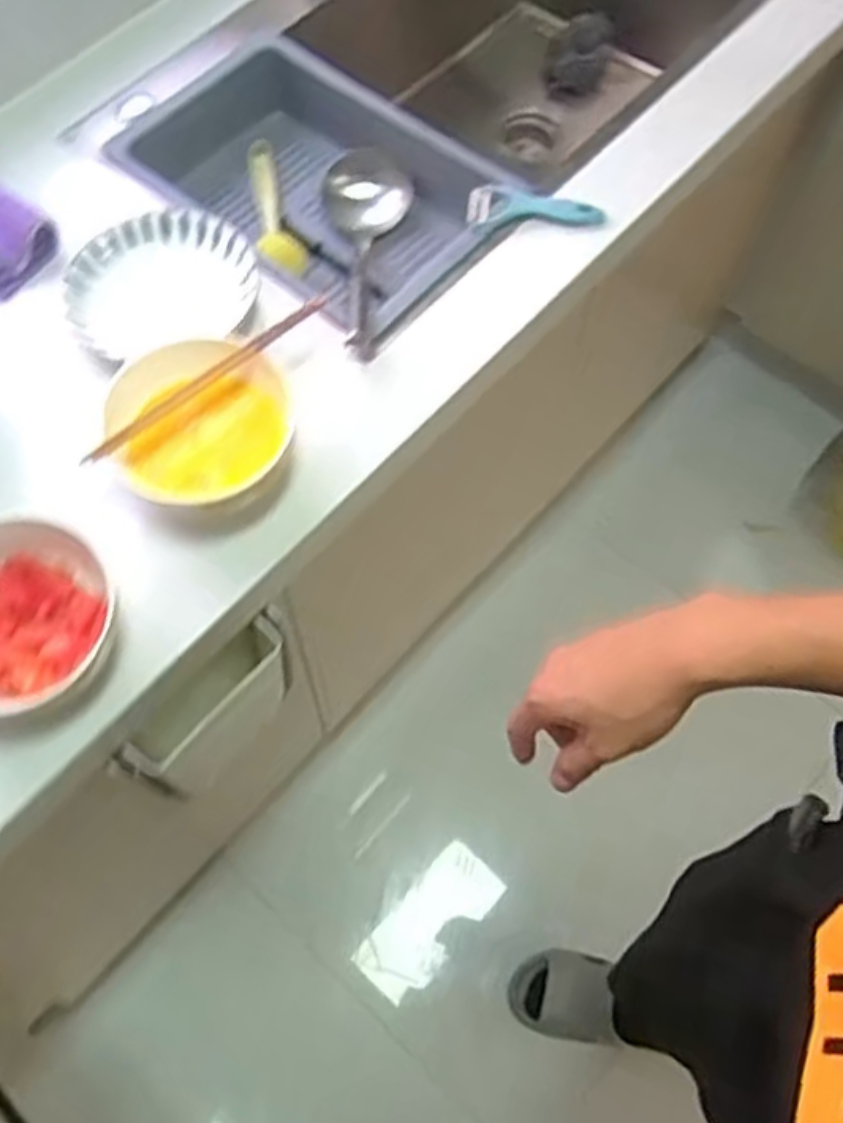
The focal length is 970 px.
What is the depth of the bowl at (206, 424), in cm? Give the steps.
Endpoints: (102, 424), (294, 424)
Actual span ≈ 15.5 cm
Apparent span = 294 - 102 = 192 px
Distance from the camera = focal length * actual span / apparent span = 970 * 15.5 / 192 = 78.3 cm
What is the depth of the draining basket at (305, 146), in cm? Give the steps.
Endpoints: (192, 85), (458, 277)
Actual span ≈ 34.4 cm
Apparent span = sqrt((458 - 192)^2 + (277 - 85)^2) = 328 px
Distance from the camera = focal length * actual span / apparent span = 970 * 34.4 / 328 = 101.7 cm
